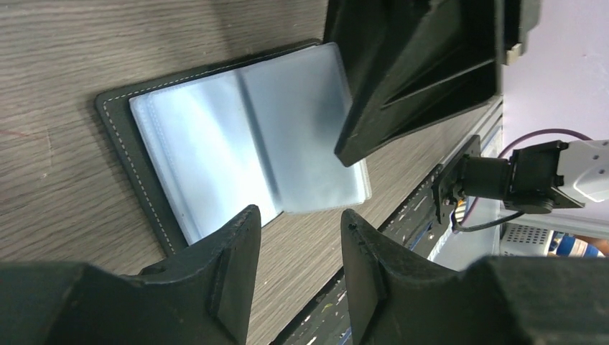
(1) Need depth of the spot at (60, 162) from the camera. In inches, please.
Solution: Estimated at 4.9in.
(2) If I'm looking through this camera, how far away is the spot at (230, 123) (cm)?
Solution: It's roughly 17.0cm from the lens.
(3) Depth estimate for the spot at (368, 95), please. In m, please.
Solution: It's roughly 0.135m from the lens.
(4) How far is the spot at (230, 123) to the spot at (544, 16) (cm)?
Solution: It comes to 67.4cm.
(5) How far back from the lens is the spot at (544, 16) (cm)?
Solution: Estimated at 56.3cm.
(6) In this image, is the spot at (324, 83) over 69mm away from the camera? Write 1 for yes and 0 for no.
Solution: 1
